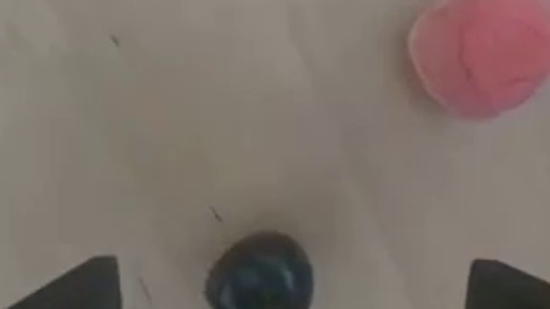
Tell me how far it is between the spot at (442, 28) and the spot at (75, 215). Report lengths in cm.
Roughly 9.4cm in a straight line.

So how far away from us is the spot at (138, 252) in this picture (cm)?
Estimated at 15.2cm.

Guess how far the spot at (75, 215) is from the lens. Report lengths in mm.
The spot at (75, 215) sits about 149mm away.

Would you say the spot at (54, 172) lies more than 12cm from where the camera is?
Yes

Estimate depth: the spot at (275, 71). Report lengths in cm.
About 15.2cm from the camera.

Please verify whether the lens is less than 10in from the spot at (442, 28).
Yes

